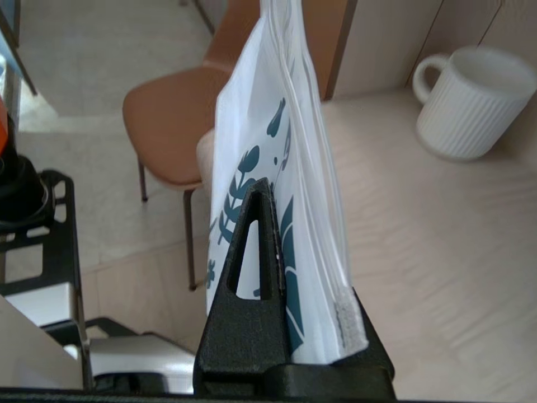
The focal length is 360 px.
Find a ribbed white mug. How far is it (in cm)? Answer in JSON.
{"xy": [471, 106], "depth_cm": 36.8}
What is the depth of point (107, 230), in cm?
126.4
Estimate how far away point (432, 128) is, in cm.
41.5
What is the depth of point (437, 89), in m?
0.402
